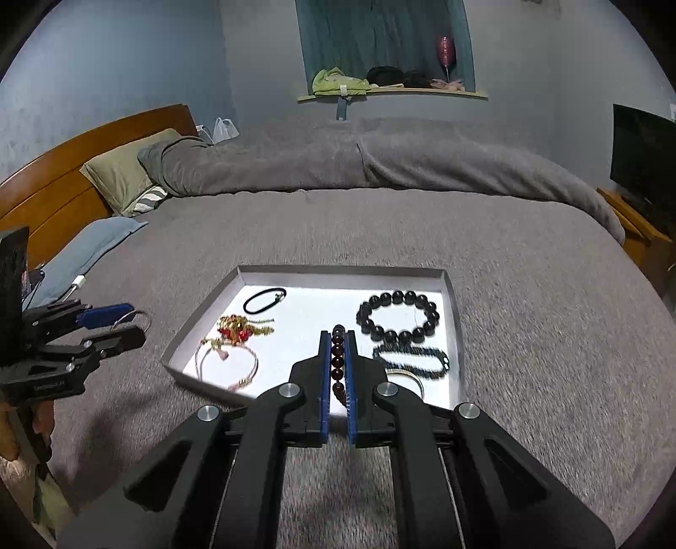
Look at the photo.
Query: depth from camera for the bed at (380,228)
(in inches)
Result: About 18.6 inches
Query: If I'm looking through this camera, how far away is point (171,167), in inches?
Result: About 38.0 inches
Query: How much depth separates point (212,399) from point (367,92), in inches?
Result: About 60.1 inches
Query: Find the distance between the grey tray at (451,296) and the camera. (in inches)
Result: About 10.3 inches
Query: Give the depth of point (512,262) relative to the camera. (in inches)
Result: About 13.1 inches
Query: Estimate depth: point (161,420). (in inches)
Result: About 7.8 inches
Query: Depth estimate for point (262,354), please. (in inches)
Result: About 10.7 inches
